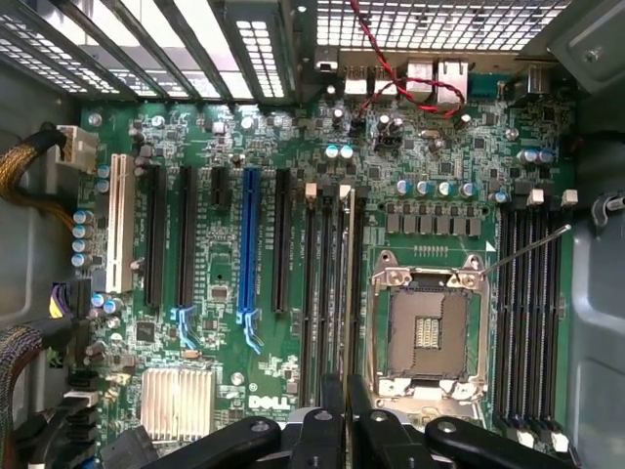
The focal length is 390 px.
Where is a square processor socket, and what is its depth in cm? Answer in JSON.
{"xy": [428, 318], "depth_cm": 24.7}
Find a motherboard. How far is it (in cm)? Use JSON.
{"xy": [264, 251], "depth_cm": 25.0}
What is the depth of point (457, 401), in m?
0.243
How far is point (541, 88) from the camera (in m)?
0.222
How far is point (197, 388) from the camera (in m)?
0.244
